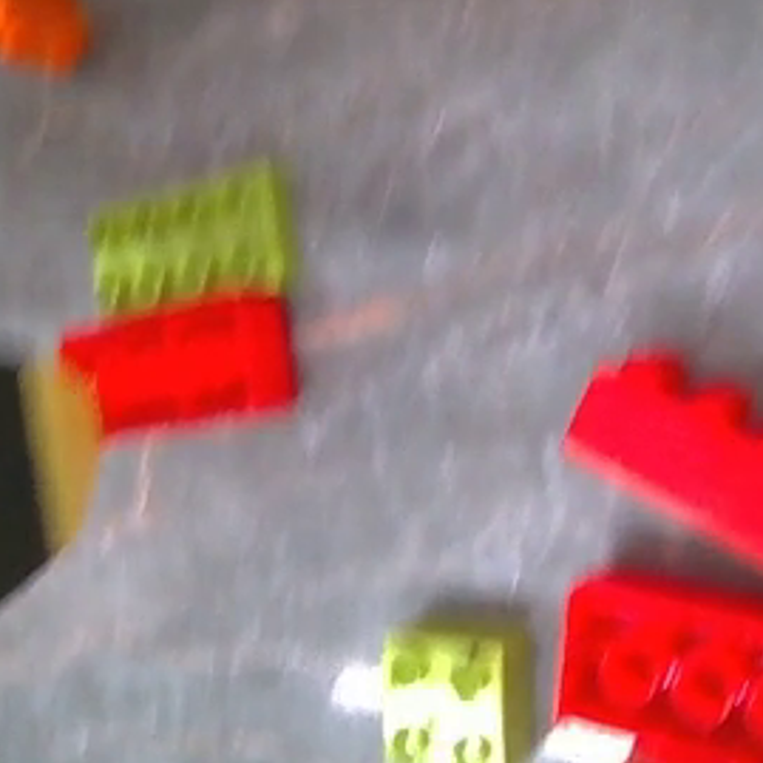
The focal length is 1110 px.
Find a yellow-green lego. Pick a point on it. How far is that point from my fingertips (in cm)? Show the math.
Where the fingertips would meet: at (455, 756), depth ≈ 9.3 cm
Yellow-green lego: at (455, 682), depth ≈ 25.9 cm
Ahead = object depth - fingertip depth = 25.9 - 9.3 = 16.6 cm
Right of the fingertips ≈ 0.1 cm
Down from the fingertips ≈ 4.5 cm
Straight-line distance = √(ahead² + right² + down²) = √(16.6² + 0.1² + 4.5²) = 17.2 cm
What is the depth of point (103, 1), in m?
0.325
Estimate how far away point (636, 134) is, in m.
0.255
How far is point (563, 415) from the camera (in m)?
0.265
